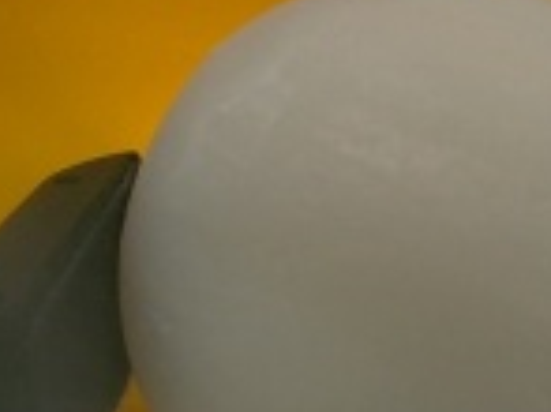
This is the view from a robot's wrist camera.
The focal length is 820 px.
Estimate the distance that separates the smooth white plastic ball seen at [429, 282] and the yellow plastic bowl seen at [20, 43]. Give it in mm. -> approx. 69 millimeters
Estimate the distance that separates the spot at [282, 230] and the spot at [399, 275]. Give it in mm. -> approx. 11 millimeters
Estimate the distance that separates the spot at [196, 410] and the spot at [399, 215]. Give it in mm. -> approx. 28 millimeters
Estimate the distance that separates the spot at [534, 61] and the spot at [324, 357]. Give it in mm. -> approx. 34 millimeters
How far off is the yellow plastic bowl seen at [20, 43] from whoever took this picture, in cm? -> approx. 11.3 centimeters
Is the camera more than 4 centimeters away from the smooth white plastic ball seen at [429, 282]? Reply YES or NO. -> YES
